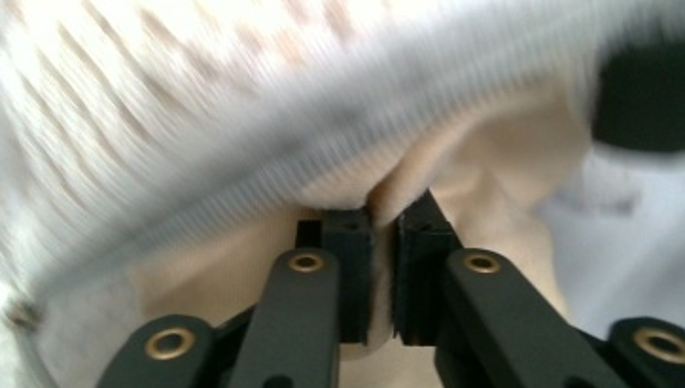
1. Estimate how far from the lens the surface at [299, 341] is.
Roughly 5.7 centimetres
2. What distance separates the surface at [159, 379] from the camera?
Roughly 5.1 centimetres
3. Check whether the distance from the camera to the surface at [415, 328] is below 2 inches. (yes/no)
No
